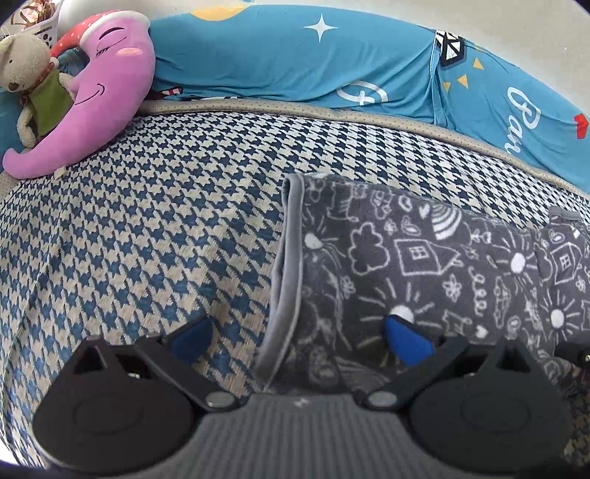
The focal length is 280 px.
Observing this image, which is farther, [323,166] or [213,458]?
[323,166]

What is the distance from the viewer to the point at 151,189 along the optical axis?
0.847 ft

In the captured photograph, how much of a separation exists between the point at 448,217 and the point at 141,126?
432 millimetres

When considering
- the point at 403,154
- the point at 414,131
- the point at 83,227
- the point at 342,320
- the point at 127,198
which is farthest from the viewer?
the point at 414,131

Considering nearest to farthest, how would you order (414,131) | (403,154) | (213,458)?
(213,458) → (403,154) → (414,131)

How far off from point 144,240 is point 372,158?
0.26m

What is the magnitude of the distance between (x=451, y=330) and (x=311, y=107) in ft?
1.17

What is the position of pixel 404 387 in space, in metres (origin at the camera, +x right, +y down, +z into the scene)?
(0.027, 0.035, 0.062)

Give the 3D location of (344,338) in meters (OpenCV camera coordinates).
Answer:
(0.024, 0.046, 0.144)

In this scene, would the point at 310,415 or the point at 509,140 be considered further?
the point at 509,140

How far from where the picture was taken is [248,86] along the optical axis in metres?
0.38

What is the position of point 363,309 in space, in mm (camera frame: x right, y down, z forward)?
(38, 34, 160)

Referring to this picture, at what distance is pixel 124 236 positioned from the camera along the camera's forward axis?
22.0cm

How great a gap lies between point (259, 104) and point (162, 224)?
9.89 inches

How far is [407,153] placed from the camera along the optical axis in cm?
31.5

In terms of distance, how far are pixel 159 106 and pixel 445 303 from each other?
0.48m

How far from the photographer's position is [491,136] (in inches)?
13.86

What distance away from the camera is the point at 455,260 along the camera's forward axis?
177mm

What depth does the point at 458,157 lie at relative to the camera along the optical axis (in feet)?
1.07

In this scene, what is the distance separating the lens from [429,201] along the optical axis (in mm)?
210

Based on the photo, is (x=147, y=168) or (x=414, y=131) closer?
(x=147, y=168)

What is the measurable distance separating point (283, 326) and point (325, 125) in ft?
1.02

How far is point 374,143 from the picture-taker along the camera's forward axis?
324 millimetres
